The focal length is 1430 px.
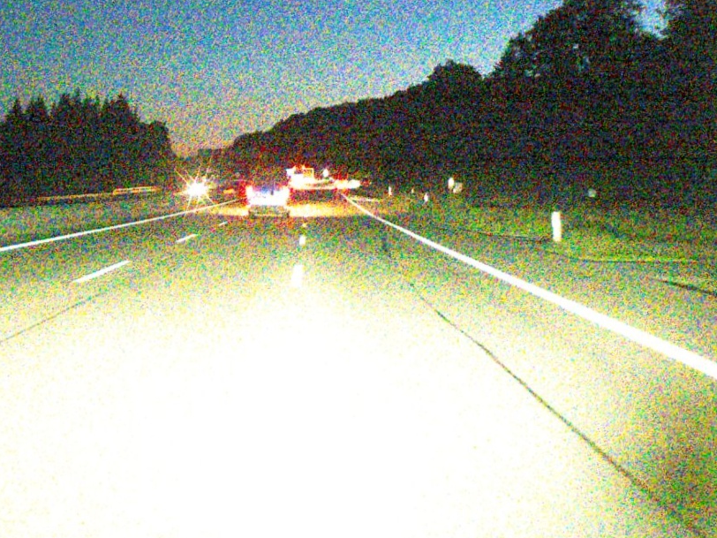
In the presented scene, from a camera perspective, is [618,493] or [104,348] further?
[104,348]

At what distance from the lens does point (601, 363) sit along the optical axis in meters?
13.5

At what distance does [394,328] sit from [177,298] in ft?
16.5

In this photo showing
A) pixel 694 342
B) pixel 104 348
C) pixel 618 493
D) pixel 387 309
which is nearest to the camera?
pixel 618 493

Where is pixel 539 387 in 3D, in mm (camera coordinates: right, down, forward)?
(1486, 917, 11808)

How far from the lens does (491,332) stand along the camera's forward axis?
16.3 metres

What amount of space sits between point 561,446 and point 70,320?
9.08 meters

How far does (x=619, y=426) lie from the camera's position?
9.79 metres

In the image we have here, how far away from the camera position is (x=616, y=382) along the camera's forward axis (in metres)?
12.3

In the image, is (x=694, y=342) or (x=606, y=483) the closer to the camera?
(x=606, y=483)

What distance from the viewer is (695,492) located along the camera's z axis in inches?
304

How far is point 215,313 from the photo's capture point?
18338mm

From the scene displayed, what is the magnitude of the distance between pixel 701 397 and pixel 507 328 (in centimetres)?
562

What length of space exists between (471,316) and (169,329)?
418cm

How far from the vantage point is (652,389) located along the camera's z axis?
1171 centimetres

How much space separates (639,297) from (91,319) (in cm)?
907

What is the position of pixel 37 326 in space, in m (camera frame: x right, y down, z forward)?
(-3.63, 0.62, 16.09)

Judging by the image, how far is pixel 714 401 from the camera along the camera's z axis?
11.0 metres

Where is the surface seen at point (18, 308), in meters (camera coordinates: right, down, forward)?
(-4.45, 0.49, 18.59)

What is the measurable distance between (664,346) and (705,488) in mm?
7285

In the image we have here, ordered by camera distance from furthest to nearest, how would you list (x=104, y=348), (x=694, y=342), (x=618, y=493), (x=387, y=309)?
(x=387, y=309) → (x=694, y=342) → (x=104, y=348) → (x=618, y=493)

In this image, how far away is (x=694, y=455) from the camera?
8809mm

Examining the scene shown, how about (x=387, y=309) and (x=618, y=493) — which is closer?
(x=618, y=493)
